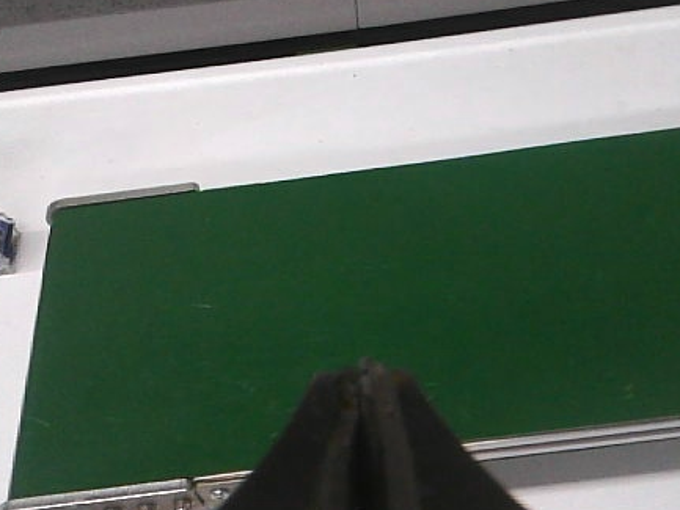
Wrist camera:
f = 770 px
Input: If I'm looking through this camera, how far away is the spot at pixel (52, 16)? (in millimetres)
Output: 495 mm
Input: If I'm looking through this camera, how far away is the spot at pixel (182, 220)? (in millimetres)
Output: 389 mm
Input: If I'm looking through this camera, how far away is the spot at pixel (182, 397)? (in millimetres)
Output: 336 mm
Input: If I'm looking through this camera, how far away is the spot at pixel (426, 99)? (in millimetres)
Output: 510 mm
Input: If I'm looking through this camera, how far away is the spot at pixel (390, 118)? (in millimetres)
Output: 503 mm
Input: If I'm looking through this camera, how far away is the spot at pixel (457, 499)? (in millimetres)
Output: 79 mm
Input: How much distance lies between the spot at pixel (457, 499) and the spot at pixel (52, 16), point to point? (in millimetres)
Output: 492 mm
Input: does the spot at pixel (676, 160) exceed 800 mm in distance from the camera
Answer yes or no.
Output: No
